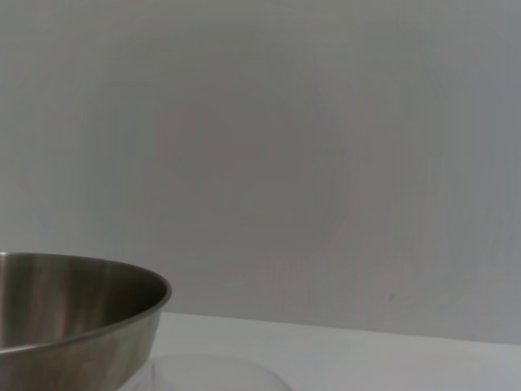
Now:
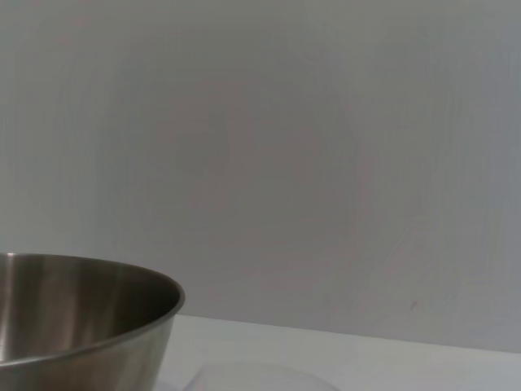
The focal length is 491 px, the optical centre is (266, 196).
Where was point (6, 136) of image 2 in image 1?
out of view
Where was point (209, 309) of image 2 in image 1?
[195, 305]
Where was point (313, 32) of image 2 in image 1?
[293, 37]
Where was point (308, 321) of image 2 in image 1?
[291, 315]
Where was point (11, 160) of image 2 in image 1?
out of view
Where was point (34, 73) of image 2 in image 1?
[21, 76]
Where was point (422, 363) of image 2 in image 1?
[398, 353]
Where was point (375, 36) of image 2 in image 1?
[353, 40]
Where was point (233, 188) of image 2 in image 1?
[217, 187]
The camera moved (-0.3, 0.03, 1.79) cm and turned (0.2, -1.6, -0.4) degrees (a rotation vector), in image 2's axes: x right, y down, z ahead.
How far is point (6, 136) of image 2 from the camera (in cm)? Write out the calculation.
In image 1: out of view, so can't triangulate
Depth ≈ 54.3 cm
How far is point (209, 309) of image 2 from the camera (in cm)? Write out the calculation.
In image 1: (195, 305)
Lens distortion: small
Corrected for the turn = (195, 305) rotated by (-0.2, 1.6, 0.4) degrees = (208, 306)
Parallax in y = 306 - 309 = -3 px, too small to triangulate
Depth ≈ 53.4 cm
